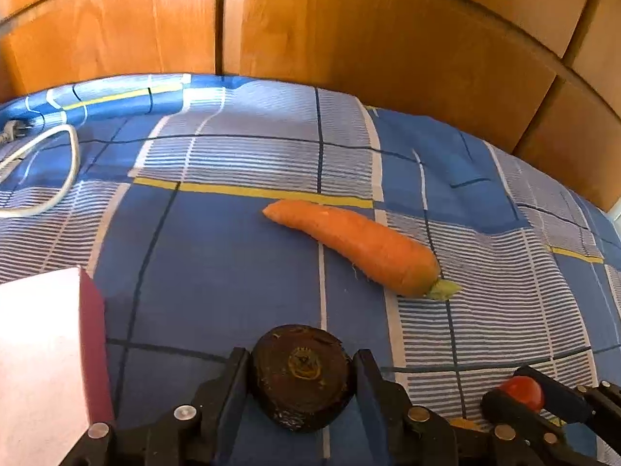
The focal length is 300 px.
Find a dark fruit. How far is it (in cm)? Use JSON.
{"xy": [302, 384], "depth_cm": 10.2}
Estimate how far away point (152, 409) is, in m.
0.108
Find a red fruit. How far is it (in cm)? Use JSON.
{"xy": [524, 389], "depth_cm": 11.8}
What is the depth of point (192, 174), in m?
0.182
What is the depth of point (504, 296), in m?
0.171
